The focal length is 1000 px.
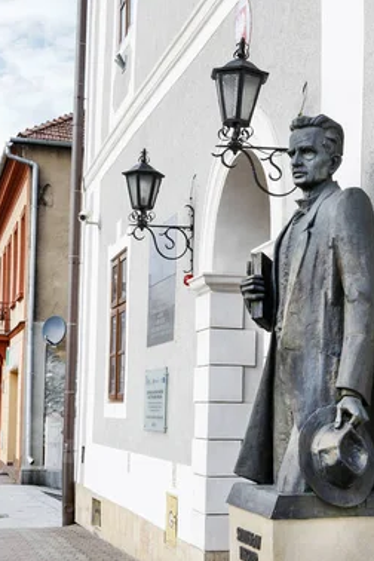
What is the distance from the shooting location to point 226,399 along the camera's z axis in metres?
7.53

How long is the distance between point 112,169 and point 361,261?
27.0 ft

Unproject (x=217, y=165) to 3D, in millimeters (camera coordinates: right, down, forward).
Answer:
(235, -884, 7747)

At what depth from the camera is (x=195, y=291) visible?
8062 mm

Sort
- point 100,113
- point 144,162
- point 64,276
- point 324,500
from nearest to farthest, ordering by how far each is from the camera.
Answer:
point 324,500, point 144,162, point 100,113, point 64,276

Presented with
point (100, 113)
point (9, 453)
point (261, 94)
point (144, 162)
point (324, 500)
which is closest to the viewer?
point (324, 500)

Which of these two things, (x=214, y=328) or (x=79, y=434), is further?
(x=79, y=434)

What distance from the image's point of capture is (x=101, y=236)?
500 inches

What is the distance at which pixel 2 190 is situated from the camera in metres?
25.4

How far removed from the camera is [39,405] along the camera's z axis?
67.1 feet

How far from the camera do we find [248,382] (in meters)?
7.66

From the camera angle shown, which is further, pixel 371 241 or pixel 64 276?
pixel 64 276

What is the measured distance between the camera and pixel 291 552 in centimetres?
417

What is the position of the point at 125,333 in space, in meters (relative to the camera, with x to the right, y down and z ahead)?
(-0.67, 0.58, 10.92)

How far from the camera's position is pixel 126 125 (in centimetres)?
1126

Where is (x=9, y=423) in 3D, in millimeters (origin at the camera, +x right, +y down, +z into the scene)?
(-4487, 3621, 25116)

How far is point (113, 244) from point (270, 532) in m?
7.96

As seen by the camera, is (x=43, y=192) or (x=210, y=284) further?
(x=43, y=192)

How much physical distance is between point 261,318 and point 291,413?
54cm

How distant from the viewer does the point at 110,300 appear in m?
11.9

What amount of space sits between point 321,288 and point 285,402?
24.5 inches

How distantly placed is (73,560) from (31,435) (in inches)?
412

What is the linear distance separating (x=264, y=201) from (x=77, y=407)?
6616 mm
